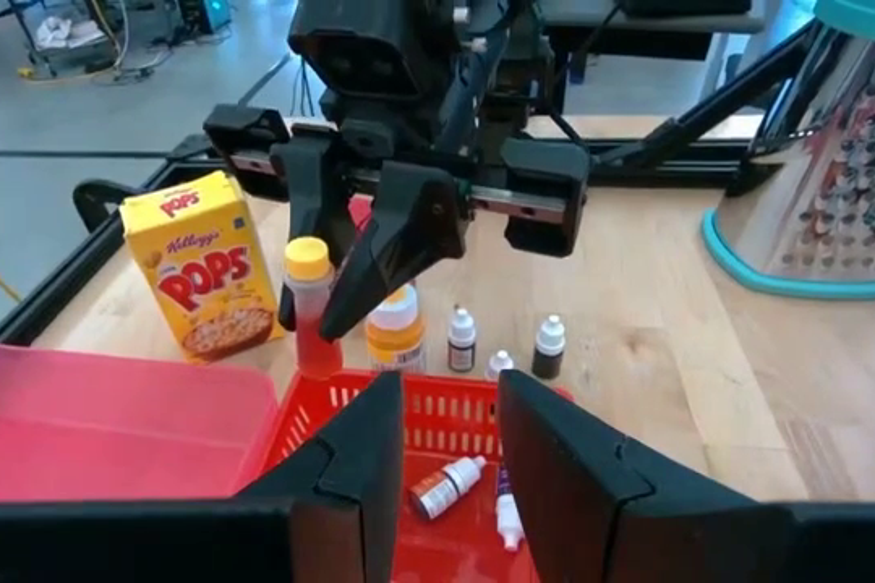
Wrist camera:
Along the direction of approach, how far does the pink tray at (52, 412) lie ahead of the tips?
Measured along the approach axis, the fingertips are short of the pink tray at (52, 412) by 19.9 cm.
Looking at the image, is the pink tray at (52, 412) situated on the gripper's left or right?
In the photo, the pink tray at (52, 412) is found to the left of the gripper.
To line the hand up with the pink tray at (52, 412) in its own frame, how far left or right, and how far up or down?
To center the pink tray at (52, 412) on the tool axis, the gripper moves 23.9 cm to the left and 13.3 cm down.
